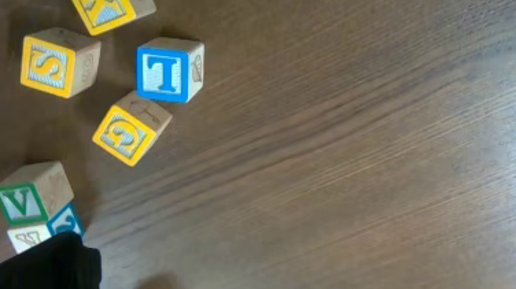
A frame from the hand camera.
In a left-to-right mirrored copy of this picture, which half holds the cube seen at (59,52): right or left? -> right
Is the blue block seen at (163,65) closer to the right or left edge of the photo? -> left
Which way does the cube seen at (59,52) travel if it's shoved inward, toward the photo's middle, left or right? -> right
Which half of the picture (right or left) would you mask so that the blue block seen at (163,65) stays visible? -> right
